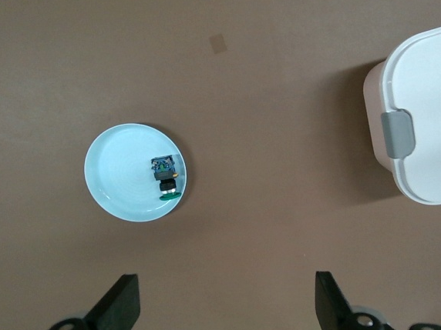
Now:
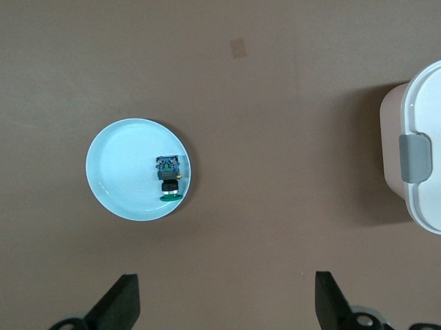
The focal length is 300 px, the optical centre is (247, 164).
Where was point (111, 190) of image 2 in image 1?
[112, 195]
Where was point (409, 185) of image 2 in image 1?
[395, 161]
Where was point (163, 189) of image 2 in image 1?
[161, 189]
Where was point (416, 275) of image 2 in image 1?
[415, 245]
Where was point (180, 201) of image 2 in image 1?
[179, 198]
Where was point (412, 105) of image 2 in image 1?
[389, 82]
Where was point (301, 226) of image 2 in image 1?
[299, 210]
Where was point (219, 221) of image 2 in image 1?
[219, 213]
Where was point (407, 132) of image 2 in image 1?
[388, 110]
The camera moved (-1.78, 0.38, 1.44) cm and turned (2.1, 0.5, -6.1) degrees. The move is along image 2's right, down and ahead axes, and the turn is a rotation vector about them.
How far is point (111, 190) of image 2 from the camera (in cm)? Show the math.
Same point in image 1: (112, 195)
Lens distortion: small
With the camera's turn undone = (112, 195) rotated by (-2.1, -0.5, 6.1) degrees = (105, 191)
Parallax in x = 105 - 111 = -6 px, too small to triangulate
Depth ≈ 54.5 cm
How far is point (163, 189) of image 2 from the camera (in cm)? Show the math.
Same point in image 1: (161, 189)
Lens distortion: small
With the camera's turn undone = (161, 189) rotated by (-2.1, -0.5, 6.1) degrees = (155, 191)
Parallax in x = 155 - 163 = -8 px, too small to triangulate
Depth ≈ 52.3 cm
